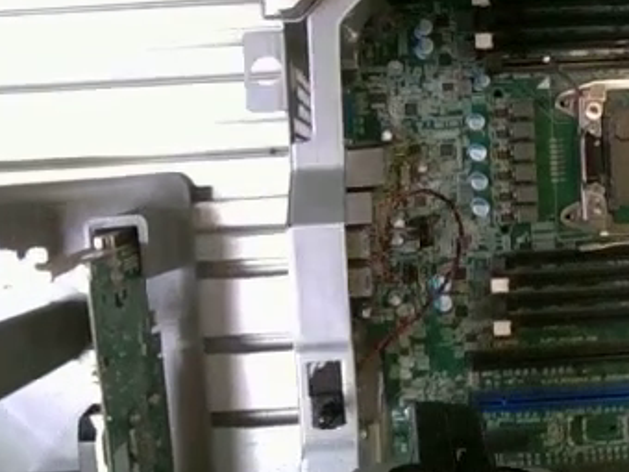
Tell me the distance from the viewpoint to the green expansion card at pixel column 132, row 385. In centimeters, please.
Estimated at 33.4 centimeters.
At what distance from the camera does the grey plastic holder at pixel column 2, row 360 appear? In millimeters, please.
Depth: 310 millimeters.
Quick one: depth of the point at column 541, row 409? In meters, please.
About 0.357 meters from the camera.
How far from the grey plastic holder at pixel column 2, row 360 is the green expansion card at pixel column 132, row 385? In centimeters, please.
5.4 centimeters
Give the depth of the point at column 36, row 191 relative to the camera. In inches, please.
15.2 inches from the camera.
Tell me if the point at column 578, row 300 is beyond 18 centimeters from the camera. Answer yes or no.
yes
